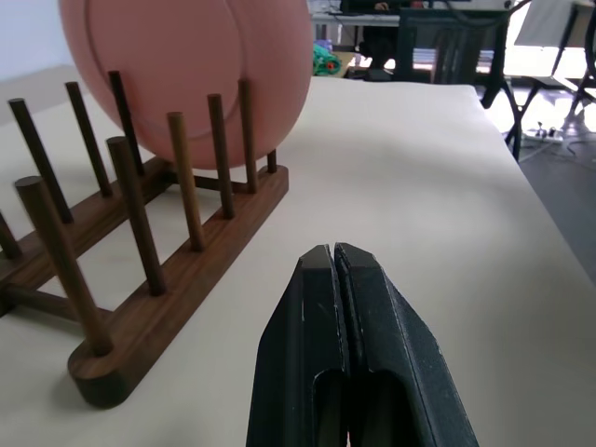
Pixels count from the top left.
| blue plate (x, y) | Not in frame. |
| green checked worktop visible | 0. |
